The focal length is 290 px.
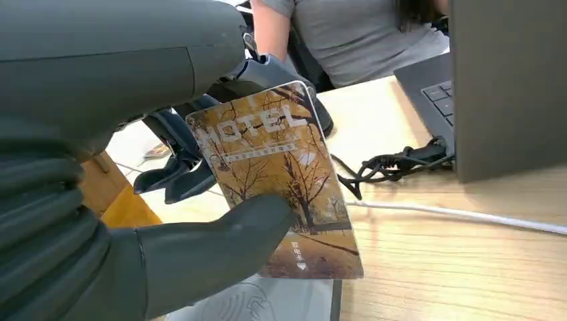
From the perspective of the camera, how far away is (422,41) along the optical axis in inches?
22.89

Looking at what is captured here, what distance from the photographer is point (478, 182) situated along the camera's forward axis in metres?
0.164

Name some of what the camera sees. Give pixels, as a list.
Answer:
- hotel card (280, 180)
